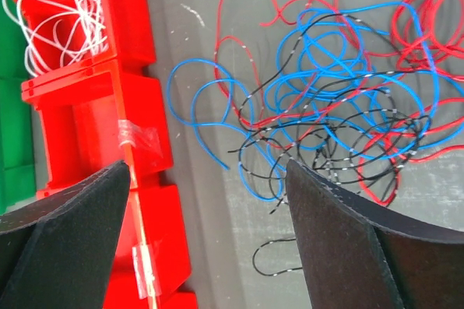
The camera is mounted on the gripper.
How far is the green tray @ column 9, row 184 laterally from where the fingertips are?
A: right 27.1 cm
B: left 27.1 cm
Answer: B
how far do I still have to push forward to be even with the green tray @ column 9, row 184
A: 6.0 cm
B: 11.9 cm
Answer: B
